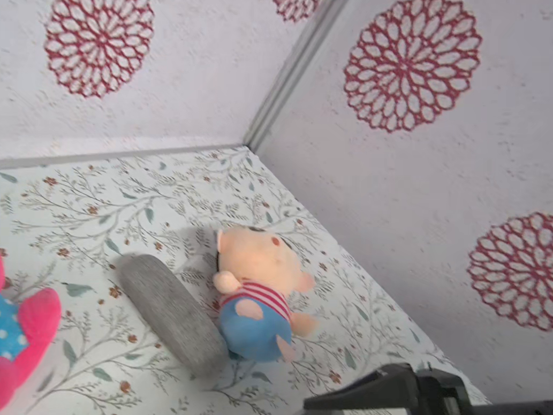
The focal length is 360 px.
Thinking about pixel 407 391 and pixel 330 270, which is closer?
pixel 407 391

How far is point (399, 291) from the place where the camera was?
0.816m

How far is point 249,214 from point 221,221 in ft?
0.238

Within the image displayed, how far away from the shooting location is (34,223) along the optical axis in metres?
0.378

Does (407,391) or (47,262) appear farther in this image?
(47,262)

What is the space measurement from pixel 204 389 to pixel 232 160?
46.2 centimetres

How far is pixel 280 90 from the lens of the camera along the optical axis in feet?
2.841

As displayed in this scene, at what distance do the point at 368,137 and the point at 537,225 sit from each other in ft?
0.942

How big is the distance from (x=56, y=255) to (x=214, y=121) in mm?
475

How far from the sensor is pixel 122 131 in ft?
1.943

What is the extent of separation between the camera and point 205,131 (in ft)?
2.520

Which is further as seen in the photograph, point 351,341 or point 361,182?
point 361,182

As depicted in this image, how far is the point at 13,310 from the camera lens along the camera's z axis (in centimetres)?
25.1

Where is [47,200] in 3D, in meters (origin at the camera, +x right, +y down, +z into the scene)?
(-0.296, -0.012, 0.413)

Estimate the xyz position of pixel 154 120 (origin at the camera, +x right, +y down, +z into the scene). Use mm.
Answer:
(-221, -151, 635)

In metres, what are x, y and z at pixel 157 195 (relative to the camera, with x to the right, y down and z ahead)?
(-0.186, -0.019, 0.541)

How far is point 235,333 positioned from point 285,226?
0.291 metres

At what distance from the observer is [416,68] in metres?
0.752

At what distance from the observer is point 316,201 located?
0.888 m

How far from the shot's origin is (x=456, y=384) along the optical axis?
10.87 inches

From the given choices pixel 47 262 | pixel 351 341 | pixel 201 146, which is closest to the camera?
pixel 47 262

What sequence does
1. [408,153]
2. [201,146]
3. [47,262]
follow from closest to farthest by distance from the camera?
[47,262]
[201,146]
[408,153]

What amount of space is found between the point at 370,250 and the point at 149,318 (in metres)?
0.561
